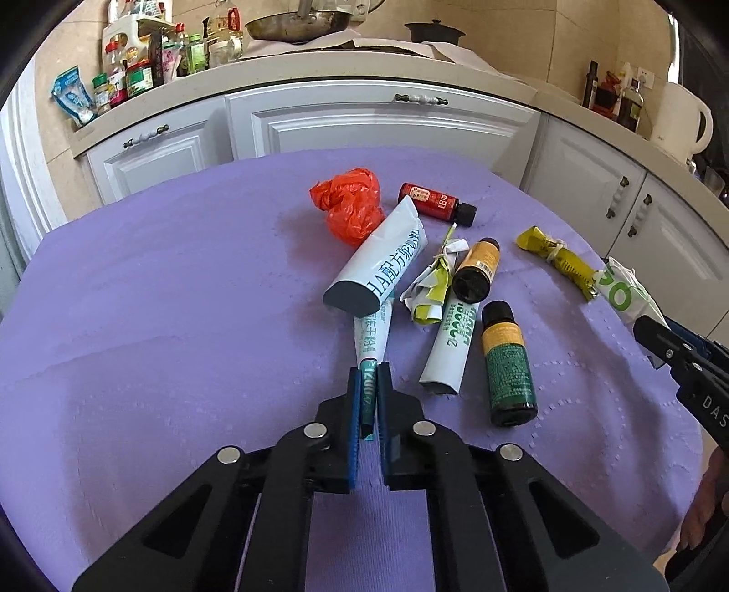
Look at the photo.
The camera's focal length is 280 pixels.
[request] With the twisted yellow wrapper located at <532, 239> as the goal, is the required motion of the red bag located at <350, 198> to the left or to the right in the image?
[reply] right
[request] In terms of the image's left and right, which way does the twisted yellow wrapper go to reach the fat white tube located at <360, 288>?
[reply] left
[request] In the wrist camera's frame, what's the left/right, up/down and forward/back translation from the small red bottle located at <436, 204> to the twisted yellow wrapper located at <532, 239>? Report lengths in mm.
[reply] 81 mm right, 32 mm down, 25 mm back
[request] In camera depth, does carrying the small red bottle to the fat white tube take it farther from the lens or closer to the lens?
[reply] closer
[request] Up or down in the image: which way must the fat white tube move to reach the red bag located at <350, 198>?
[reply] up
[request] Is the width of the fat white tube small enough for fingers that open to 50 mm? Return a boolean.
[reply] true
